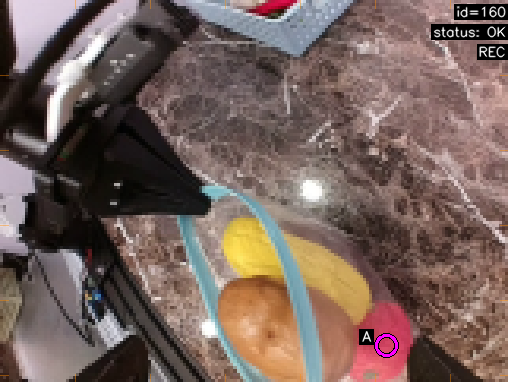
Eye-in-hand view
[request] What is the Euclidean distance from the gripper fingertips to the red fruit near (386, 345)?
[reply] About 14.0 cm.
